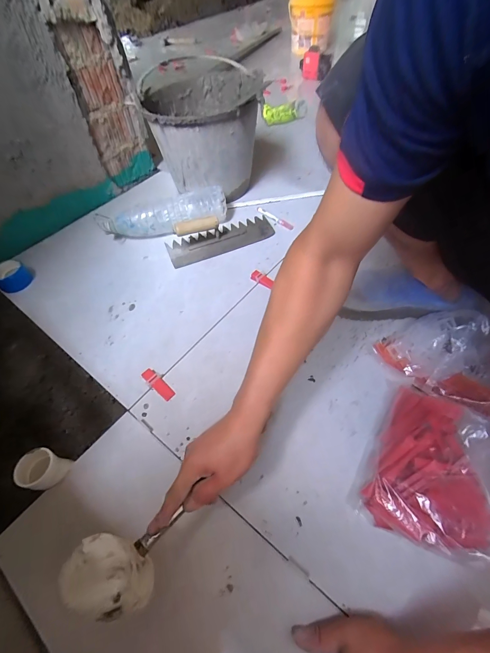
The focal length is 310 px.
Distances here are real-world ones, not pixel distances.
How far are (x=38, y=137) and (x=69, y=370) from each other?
1.873 ft

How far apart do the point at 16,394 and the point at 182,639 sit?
0.51 m

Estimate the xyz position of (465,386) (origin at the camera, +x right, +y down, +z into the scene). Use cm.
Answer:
(34.6, 9.3, 48.3)

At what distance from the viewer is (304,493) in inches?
17.81

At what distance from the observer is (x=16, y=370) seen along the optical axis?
633 millimetres

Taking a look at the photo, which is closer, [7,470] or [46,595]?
[46,595]

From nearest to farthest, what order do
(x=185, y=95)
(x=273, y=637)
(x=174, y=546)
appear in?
(x=273, y=637) → (x=174, y=546) → (x=185, y=95)

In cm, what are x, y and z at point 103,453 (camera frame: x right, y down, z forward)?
(-23.1, 20.6, 50.1)

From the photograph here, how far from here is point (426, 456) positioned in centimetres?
43.2

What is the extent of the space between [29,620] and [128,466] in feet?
0.64

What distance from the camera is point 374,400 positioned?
1.743ft

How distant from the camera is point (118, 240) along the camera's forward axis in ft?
2.71

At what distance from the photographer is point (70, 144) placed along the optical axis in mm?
801

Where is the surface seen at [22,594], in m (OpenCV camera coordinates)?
(-0.287, 0.346, 0.397)

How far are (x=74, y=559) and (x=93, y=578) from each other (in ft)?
0.11

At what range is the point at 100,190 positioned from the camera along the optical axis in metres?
0.92

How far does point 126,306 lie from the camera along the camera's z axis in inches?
27.34

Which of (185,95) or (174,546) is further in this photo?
(185,95)

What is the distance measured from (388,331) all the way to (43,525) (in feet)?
2.16

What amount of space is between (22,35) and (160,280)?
55.7 centimetres

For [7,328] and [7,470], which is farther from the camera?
[7,328]

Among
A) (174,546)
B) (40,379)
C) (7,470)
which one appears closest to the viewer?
(174,546)

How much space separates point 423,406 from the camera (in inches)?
18.57
